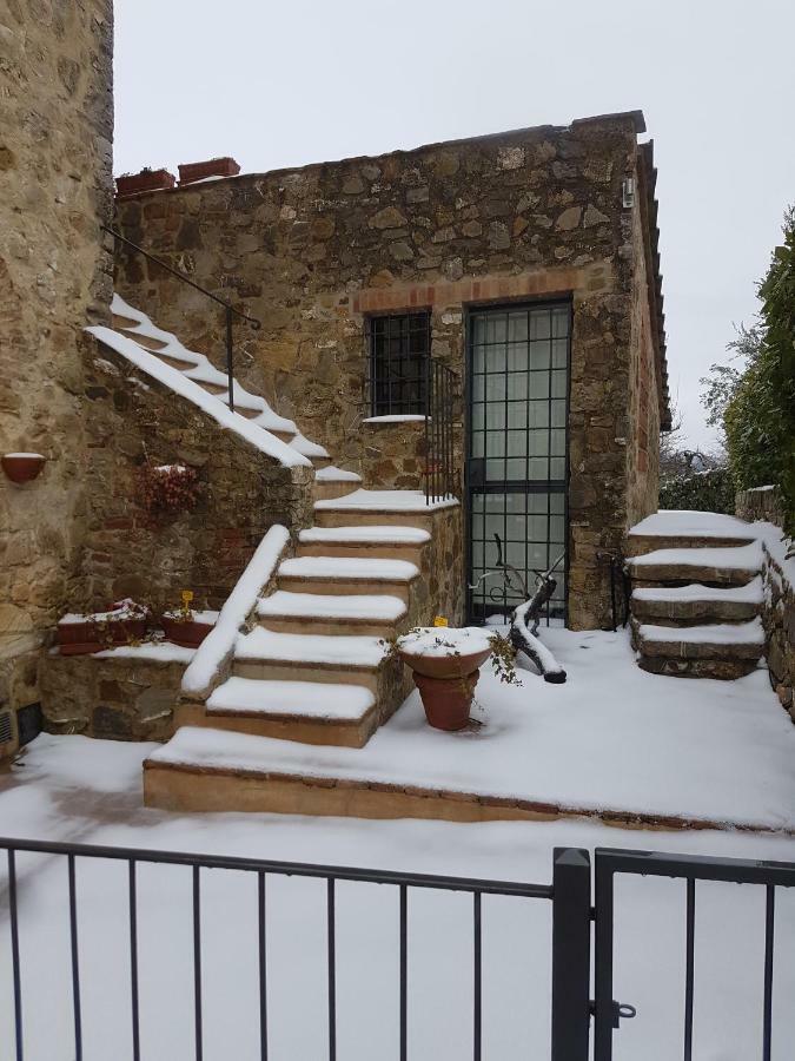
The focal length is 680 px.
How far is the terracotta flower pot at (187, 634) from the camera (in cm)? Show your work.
Edge pixels: (161, 624), (213, 627)
Physical size ≈ 34.5 cm
Size in pixels = √((213 − 161)² + (627 − 624)²) = 52 px
Distance from the camera = focal length × physical size / size in pixels = 680 × 34.5 / 52 = 451.2 cm
